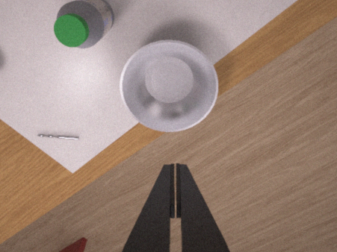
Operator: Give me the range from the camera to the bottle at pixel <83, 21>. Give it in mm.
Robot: Roughly 265 millimeters from the viewpoint.
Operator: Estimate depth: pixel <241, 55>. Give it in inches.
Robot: I'd estimate 14.9 inches.
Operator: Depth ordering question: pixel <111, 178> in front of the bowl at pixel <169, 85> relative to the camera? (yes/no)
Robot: no
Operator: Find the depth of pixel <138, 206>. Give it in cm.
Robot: 158.5 centimeters or so.
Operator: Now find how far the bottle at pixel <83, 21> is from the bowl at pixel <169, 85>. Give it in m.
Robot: 0.162 meters or so.
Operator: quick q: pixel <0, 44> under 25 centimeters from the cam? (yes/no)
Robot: no
